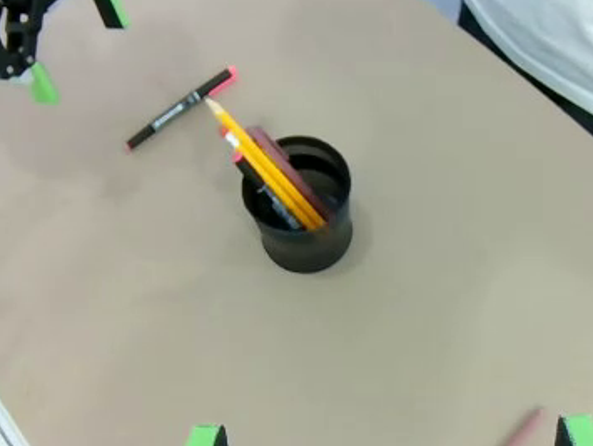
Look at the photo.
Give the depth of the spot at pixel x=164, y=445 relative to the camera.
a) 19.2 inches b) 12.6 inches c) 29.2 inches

a

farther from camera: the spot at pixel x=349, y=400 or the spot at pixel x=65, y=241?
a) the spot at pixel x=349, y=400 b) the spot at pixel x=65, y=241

b

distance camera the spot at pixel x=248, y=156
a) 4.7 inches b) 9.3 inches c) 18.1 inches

c

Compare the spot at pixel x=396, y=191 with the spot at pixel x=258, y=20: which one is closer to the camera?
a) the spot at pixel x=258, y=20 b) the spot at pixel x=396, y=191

b

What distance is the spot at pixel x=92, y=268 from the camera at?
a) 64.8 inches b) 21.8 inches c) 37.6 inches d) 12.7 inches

b

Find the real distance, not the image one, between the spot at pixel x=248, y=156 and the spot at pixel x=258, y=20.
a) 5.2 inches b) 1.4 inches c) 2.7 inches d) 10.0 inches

d

